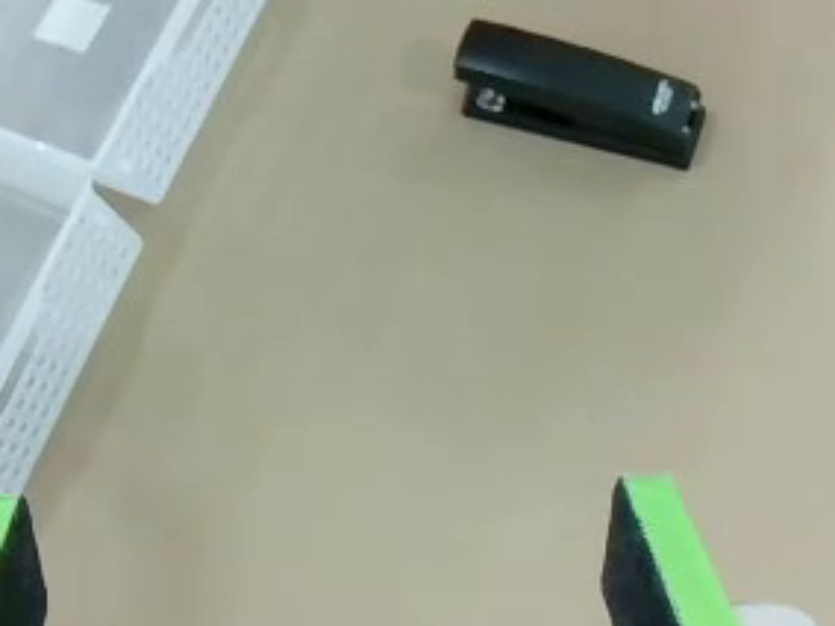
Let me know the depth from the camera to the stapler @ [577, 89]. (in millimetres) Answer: 467 millimetres
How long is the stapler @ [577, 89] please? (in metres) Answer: 0.117 metres
